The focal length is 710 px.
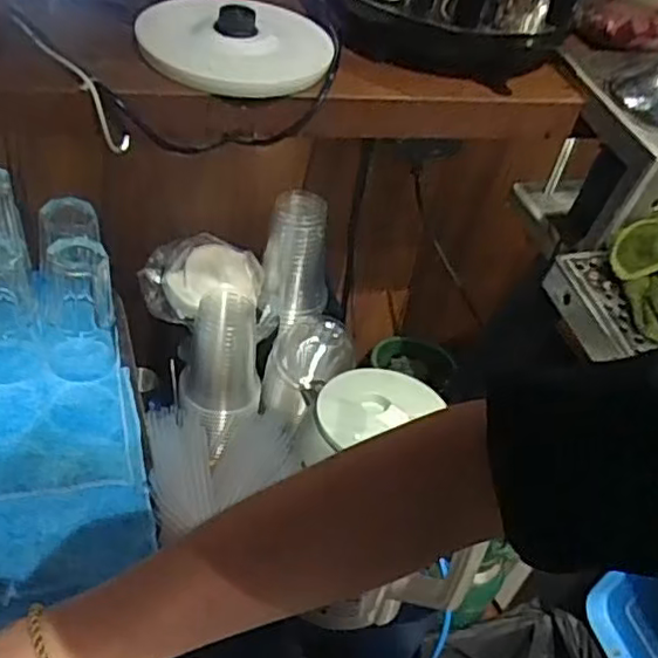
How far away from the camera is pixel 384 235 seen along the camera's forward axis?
995 millimetres

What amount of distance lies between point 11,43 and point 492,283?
0.73 m

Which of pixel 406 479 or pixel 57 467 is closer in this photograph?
pixel 406 479

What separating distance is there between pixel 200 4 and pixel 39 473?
45.1 centimetres

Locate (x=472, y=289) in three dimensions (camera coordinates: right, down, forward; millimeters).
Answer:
(202, -51, 1083)

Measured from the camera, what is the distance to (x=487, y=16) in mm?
657

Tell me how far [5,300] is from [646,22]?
2.270 ft

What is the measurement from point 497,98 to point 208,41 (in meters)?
0.25

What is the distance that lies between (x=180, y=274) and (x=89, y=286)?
0.13m

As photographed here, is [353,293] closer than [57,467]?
No

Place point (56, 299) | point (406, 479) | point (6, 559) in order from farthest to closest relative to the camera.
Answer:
point (56, 299)
point (6, 559)
point (406, 479)

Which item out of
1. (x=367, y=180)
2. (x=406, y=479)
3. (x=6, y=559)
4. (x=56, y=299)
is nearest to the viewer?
(x=406, y=479)

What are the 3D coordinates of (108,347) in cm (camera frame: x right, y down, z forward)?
(-25.8, 2.1, 80.9)

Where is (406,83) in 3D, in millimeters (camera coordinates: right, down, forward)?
(62, -203, 654)

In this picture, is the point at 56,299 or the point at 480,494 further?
the point at 56,299

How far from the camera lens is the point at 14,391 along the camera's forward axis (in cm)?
73.0

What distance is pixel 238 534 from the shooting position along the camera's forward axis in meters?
0.29

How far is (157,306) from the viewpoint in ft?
2.77

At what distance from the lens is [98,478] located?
667mm

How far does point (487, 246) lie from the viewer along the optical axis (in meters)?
1.01

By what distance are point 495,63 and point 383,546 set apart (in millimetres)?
507

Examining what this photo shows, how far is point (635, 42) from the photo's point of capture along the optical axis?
76.9 cm

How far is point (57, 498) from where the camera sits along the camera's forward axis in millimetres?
637
